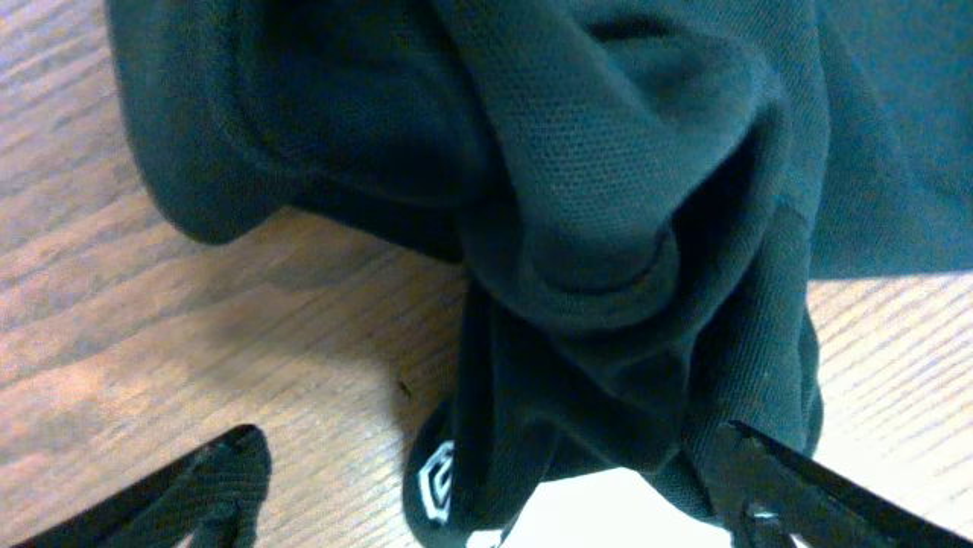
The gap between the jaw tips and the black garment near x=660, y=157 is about 6 centimetres.
